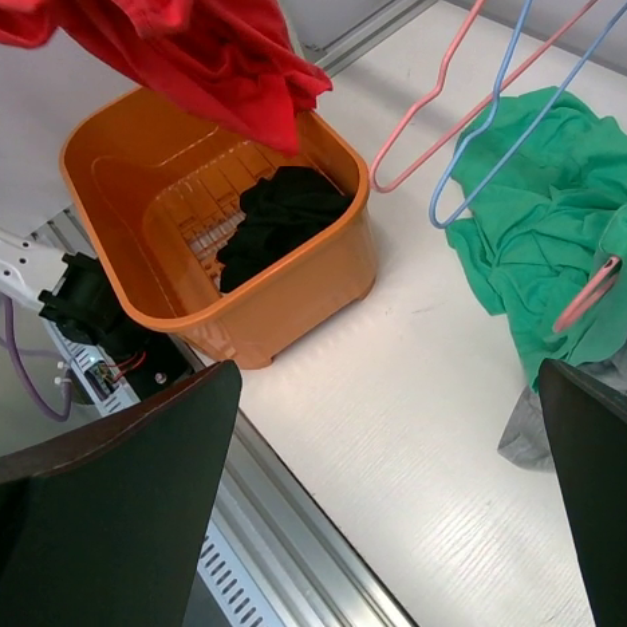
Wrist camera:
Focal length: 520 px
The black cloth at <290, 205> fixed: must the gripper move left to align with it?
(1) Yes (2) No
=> (1)
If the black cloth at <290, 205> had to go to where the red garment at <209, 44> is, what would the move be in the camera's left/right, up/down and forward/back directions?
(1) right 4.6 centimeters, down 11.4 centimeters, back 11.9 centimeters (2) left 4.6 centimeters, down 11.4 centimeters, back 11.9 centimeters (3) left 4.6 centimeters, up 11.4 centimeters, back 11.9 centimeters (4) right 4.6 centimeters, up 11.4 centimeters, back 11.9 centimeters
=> (3)
